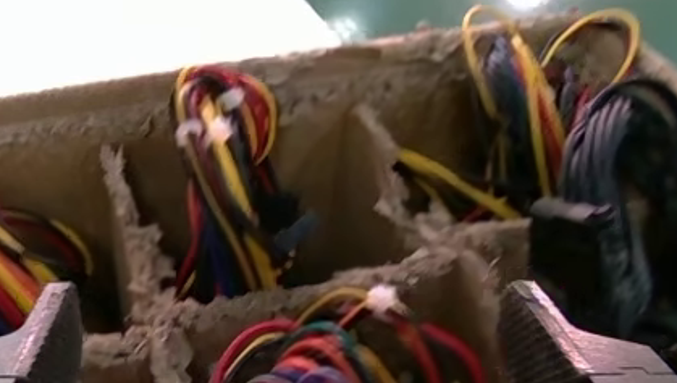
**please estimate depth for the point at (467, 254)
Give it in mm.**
~212 millimetres.

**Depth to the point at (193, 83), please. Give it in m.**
~0.193 metres.

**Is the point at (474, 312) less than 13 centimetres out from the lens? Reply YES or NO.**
NO.

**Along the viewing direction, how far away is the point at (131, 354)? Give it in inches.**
~6.8 inches.

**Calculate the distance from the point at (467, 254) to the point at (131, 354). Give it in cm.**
~10.1 centimetres.

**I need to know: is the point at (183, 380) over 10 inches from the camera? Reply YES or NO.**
NO.

